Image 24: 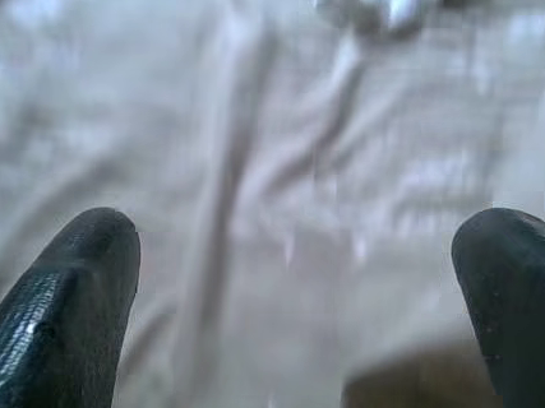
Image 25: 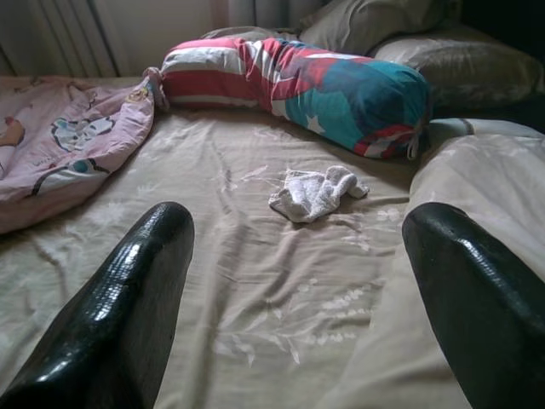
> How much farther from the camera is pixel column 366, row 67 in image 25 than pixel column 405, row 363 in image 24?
0.452 m.
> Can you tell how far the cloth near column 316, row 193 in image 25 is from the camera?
Around 0.691 m.
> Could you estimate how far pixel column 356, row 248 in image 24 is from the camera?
Around 0.402 m.
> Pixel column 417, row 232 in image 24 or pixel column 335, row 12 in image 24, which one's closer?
Pixel column 417, row 232 in image 24.
